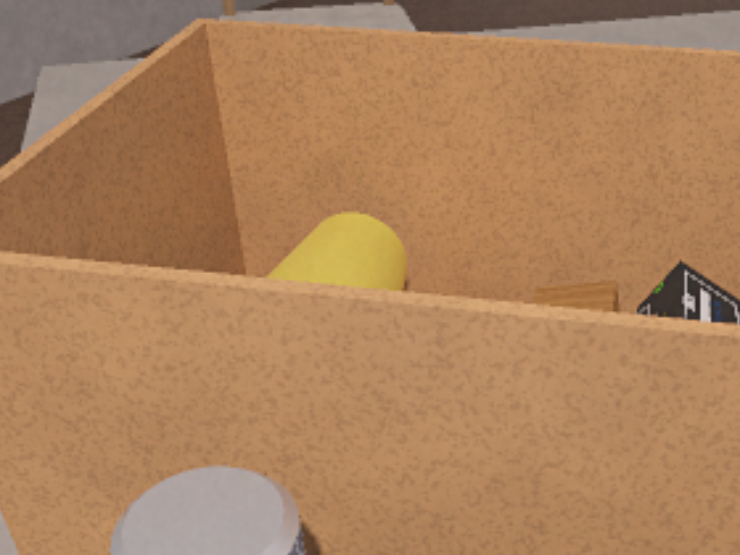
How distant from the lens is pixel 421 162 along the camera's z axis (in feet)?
1.811

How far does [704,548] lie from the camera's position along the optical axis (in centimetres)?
31.4

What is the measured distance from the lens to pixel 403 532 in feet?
1.141

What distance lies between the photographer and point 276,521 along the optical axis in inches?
10.51

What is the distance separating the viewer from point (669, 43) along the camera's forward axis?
1.026 meters

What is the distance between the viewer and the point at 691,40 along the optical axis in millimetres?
1032

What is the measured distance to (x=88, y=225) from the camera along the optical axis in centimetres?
44.3
